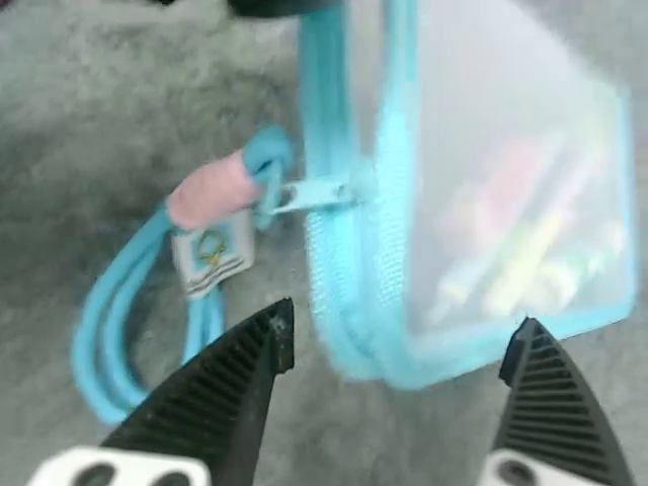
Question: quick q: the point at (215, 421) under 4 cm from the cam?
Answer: no

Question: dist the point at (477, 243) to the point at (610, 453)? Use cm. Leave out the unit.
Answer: 14.9

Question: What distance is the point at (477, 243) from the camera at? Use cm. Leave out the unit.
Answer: 22.2

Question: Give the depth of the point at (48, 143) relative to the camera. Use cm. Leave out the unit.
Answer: 16.9

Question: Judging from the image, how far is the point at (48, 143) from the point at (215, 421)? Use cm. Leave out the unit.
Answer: 13.7

